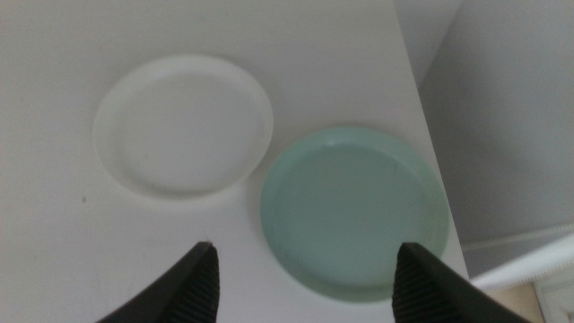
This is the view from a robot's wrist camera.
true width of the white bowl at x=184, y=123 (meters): 0.196
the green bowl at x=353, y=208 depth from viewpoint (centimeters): 41.7
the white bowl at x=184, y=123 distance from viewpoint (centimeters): 45.6
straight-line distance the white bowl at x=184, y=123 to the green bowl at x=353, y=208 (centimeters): 20.9
